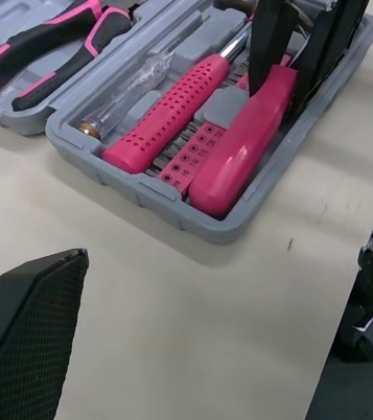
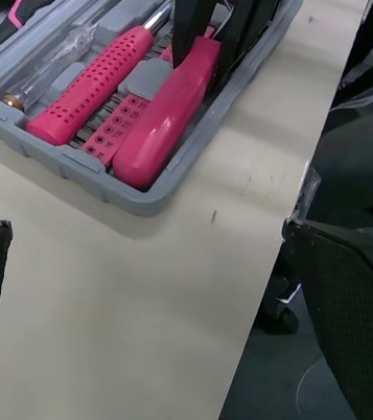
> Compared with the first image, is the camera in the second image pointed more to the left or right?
right
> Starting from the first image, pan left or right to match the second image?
right
